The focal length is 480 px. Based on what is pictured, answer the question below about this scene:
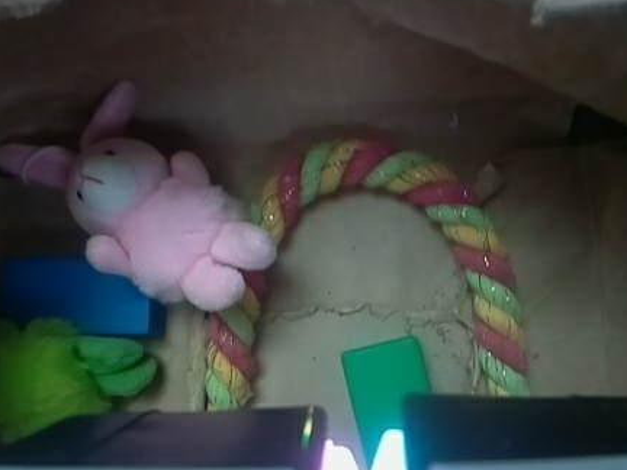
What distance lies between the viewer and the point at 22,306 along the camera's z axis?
0.191m

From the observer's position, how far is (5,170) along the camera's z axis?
20.5 centimetres

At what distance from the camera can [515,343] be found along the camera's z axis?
17.0 centimetres

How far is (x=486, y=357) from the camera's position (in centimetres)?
17.3

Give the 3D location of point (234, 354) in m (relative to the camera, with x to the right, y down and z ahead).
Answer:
(-0.030, 0.045, 0.181)

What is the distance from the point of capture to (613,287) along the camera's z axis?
0.588 feet

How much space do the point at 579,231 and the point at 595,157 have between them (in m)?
0.030

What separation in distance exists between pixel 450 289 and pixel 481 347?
2.7 cm

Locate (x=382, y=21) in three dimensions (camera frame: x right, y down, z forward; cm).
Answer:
(2.2, -7.0, 15.9)

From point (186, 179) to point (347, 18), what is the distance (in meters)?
0.078

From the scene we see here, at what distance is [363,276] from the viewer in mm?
197

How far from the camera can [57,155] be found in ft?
0.598

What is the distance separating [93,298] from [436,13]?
156 mm

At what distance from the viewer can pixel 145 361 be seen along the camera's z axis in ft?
0.608

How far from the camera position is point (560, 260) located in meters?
0.186

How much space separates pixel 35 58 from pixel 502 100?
0.168m

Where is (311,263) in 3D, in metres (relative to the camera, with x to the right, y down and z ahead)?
(-0.001, 0.012, 0.201)
